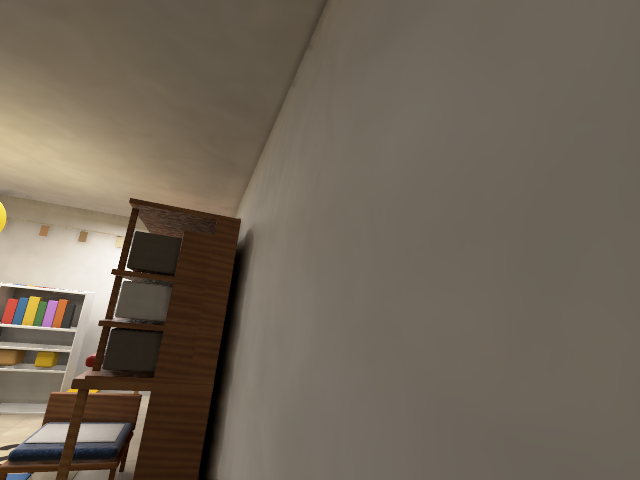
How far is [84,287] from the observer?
4.999m

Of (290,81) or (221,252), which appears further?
(221,252)

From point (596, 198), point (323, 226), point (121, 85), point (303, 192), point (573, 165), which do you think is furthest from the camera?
point (121, 85)

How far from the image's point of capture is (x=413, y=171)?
1.661ft

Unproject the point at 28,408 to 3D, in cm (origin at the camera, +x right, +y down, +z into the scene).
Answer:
(-345.0, 199.4, 389.8)

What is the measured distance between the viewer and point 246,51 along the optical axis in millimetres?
1631

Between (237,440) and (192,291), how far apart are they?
105.8 cm

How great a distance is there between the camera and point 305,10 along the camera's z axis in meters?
1.375

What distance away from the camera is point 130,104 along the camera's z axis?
7.200 ft

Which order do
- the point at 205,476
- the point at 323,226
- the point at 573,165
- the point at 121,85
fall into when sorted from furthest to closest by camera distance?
the point at 205,476, the point at 121,85, the point at 323,226, the point at 573,165

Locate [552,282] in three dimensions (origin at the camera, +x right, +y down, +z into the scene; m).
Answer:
(0.195, 0.036, 0.276)

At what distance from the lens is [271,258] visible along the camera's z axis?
1.477m

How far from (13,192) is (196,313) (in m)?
4.448

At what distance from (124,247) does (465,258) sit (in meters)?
2.405

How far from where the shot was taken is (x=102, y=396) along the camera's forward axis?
288.6cm

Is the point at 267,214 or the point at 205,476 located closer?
the point at 267,214

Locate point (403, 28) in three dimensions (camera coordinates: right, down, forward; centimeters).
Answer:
(15.9, -40.3, 62.7)

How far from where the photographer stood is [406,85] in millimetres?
576

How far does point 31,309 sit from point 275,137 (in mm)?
4049

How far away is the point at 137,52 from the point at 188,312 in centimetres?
154.1

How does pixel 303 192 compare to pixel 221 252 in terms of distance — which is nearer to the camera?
pixel 303 192

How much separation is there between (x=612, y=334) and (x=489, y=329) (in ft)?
0.345

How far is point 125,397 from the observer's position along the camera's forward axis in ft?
9.650
